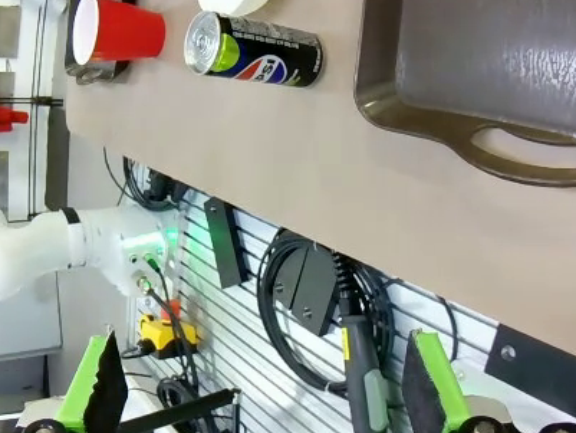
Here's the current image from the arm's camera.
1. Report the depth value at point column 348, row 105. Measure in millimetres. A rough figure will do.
438 millimetres
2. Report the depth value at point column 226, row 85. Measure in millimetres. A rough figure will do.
572 millimetres
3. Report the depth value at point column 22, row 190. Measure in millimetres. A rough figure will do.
3854 millimetres
